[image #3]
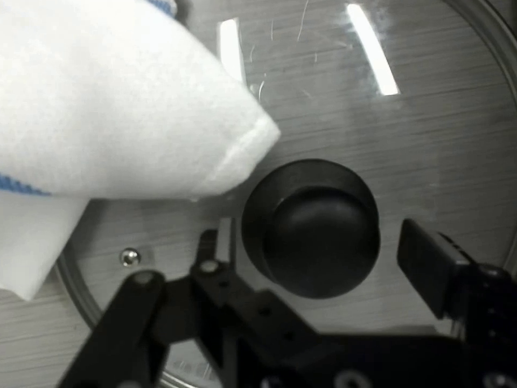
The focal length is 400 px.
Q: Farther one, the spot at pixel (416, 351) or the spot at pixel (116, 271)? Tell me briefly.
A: Probably the spot at pixel (116, 271).
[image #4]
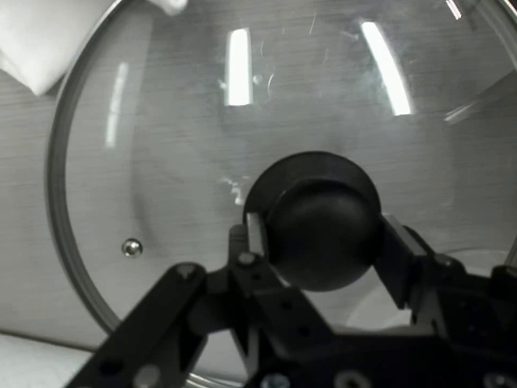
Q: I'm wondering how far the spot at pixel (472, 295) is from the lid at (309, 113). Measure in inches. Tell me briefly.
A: Best guess: 8.0 in.
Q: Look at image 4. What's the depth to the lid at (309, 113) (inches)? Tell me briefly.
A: Estimated at 11.3 in.
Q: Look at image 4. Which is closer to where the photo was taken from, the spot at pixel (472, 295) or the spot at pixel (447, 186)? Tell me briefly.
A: The spot at pixel (472, 295) is closer.
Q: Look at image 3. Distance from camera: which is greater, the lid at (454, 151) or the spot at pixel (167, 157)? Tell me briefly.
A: It's the lid at (454, 151).
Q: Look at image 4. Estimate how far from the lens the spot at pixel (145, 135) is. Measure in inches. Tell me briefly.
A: About 11.4 in from the camera.
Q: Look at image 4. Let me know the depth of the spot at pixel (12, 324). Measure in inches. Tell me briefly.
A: Its depth is about 14.5 in.
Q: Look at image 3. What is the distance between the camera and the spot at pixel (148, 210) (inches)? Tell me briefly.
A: Roughly 7.8 in from the viewpoint.
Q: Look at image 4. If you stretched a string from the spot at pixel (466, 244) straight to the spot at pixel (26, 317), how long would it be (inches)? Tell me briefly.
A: Estimated: 15.9 in.
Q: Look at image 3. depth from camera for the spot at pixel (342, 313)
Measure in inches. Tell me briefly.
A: About 8.6 in from the camera.
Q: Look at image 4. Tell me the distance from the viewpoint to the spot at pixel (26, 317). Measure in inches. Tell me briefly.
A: About 14.4 in.
